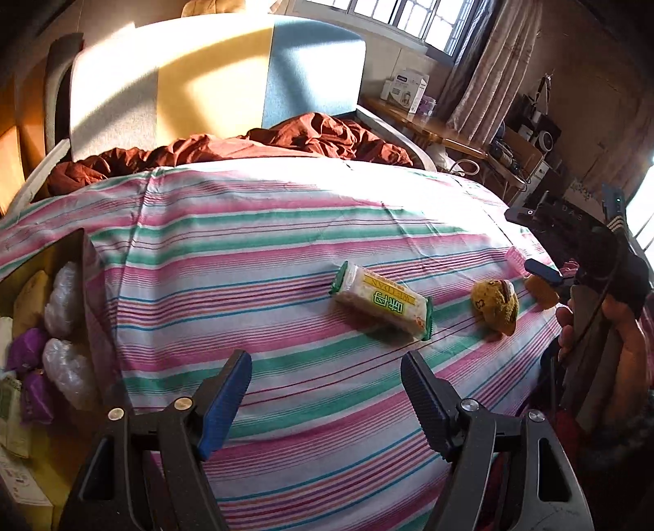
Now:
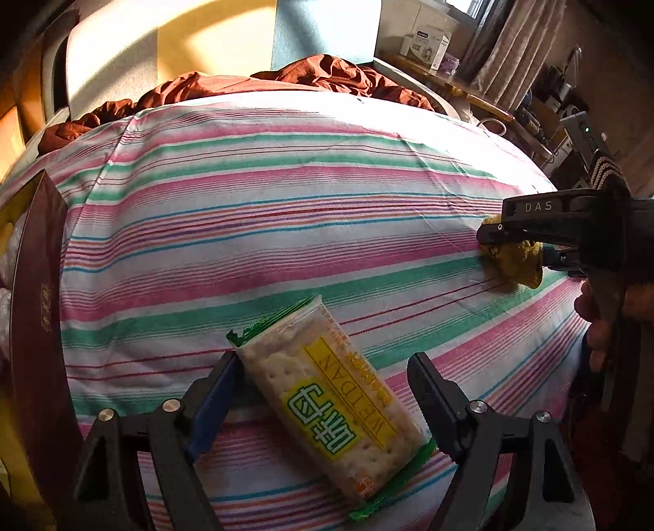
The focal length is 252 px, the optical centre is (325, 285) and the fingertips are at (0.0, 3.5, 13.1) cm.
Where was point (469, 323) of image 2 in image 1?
[438, 359]
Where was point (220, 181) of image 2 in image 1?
[248, 258]
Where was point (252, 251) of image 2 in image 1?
[284, 319]
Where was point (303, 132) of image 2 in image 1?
[307, 207]
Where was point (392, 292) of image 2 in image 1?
[382, 343]
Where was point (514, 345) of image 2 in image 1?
[474, 372]
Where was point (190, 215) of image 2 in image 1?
[231, 289]
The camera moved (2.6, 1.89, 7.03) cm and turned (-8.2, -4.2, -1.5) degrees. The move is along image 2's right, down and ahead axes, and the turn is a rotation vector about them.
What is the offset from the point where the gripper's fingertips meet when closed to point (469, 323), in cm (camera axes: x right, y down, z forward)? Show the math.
Same point in image 1: (438, 359)
Lens distortion: too large to triangulate
Estimated depth ≈ 16.0 cm
Right of the camera ≈ 10.4 cm
Down from the camera ≈ 2.7 cm
From the fingertips = (right, down, depth) - fingertips = (10.4, 2.7, 16.0) - (0.0, 3.5, 13.1) = (10.4, -0.8, 2.9) cm
Between the fingers? no
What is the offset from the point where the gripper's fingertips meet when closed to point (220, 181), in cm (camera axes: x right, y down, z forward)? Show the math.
Same point in image 1: (248, 258)
Lens distortion: too large to triangulate
Estimated depth ≈ 17.8 cm
Right of the camera ≈ -8.5 cm
Down from the camera ≈ -8.5 cm
From the fingertips = (right, down, depth) - fingertips = (-8.5, -8.5, 17.8) - (0.0, 3.5, 13.1) = (-8.5, -12.0, 4.7) cm
Between the fingers? no
